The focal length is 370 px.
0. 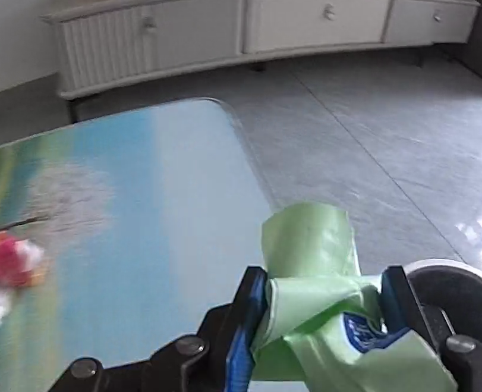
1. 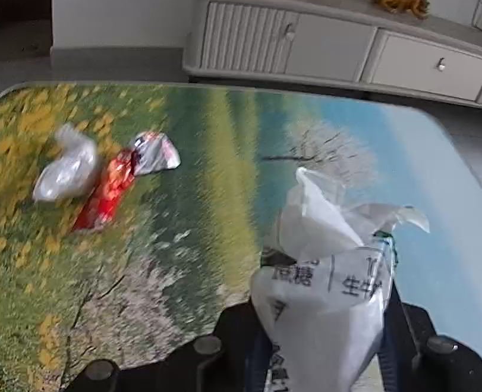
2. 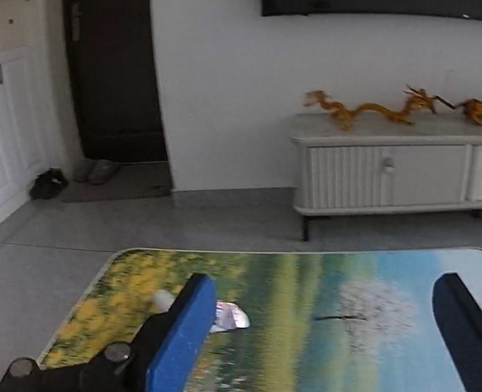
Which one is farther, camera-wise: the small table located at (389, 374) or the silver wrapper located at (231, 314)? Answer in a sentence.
I'd go with the silver wrapper.
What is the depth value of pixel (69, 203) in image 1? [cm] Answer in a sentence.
I'd estimate 27.7 cm.
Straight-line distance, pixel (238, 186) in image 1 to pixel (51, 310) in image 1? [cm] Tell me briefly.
Just about 18.4 cm.
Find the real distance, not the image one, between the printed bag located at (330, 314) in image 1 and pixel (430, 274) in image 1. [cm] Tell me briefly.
Best guess: 22.4 cm.
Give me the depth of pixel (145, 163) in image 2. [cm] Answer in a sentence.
It's roughly 238.2 cm from the lens.
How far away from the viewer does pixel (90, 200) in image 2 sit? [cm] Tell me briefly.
198.7 cm or so.
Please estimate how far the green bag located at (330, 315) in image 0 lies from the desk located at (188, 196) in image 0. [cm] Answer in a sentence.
That's roughly 22.8 cm.
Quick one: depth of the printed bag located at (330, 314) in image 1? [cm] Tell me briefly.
8.4 cm, roughly.
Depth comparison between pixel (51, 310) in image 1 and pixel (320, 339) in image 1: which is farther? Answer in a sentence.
Pixel (51, 310) in image 1 sits farther back.
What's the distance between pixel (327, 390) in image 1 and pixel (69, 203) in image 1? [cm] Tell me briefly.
Around 25.7 cm, point to point.
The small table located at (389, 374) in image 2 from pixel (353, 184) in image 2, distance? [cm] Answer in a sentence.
They're about 97.1 cm apart.
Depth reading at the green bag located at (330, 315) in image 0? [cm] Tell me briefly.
9.5 cm from the camera.
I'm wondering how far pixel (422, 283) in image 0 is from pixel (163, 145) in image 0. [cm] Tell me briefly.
Roughly 41.4 cm.
